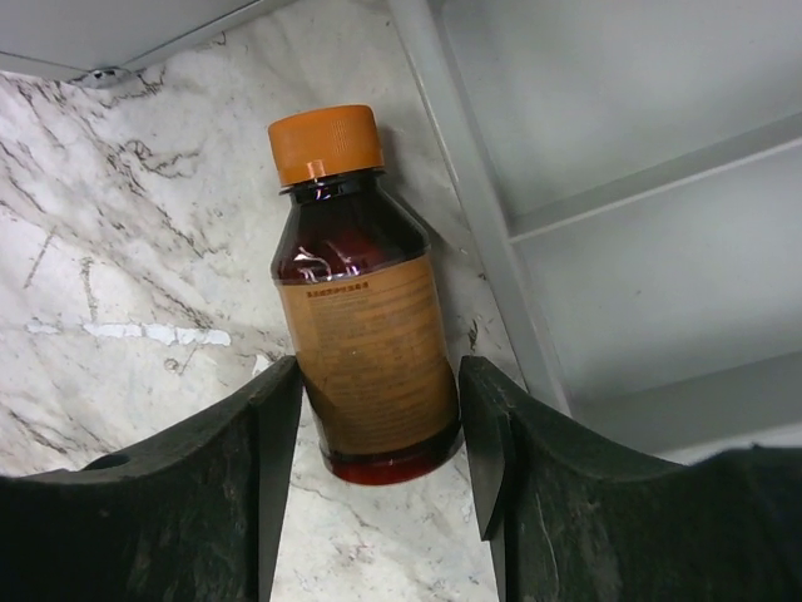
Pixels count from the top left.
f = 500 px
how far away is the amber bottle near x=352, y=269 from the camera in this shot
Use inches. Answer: ~4.6 in
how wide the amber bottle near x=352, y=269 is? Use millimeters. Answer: ~39 mm
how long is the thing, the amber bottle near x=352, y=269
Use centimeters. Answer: ~9.5 cm
